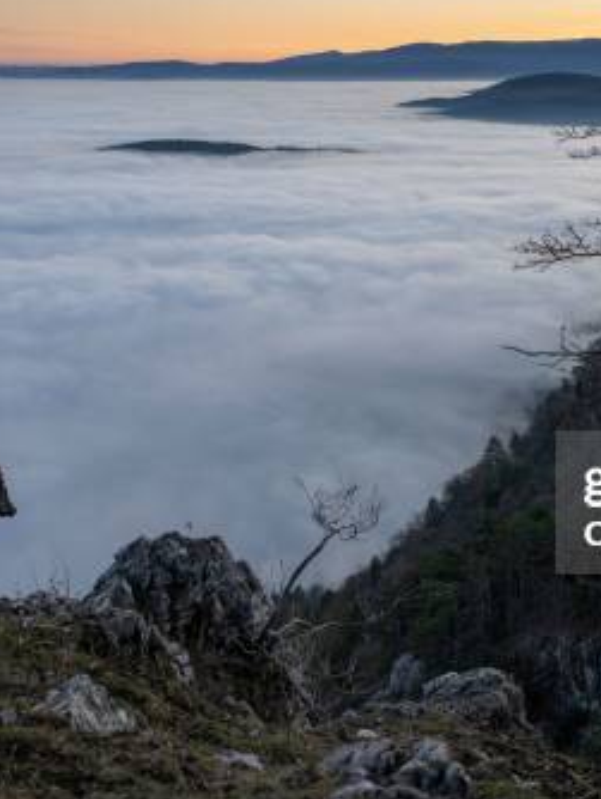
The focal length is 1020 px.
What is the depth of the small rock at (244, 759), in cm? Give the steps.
Edges: (217, 756), (264, 763)
True size ≈ 35.0 cm
Apparent size = √((264 - 217)² + (763 - 756)²) = 48 px
Distance from the camera = focal length × true size / apparent size = 1020 × 35.0 / 48 = 743.8 cm
